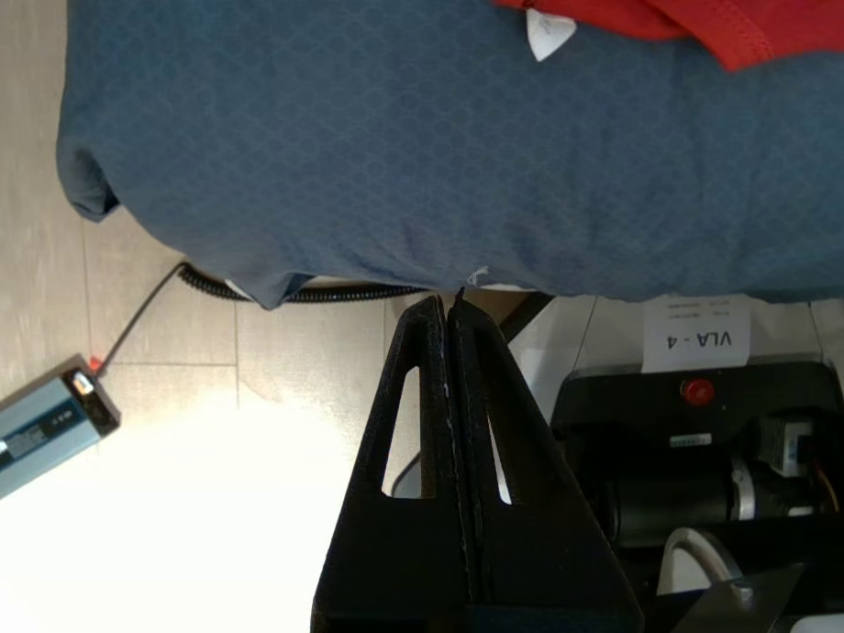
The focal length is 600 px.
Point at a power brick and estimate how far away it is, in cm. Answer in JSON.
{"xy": [26, 430], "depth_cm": 83.0}
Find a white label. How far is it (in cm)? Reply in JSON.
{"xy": [546, 33], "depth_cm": 19.8}
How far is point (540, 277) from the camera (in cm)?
34.7
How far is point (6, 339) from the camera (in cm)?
82.4
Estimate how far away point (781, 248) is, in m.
0.269
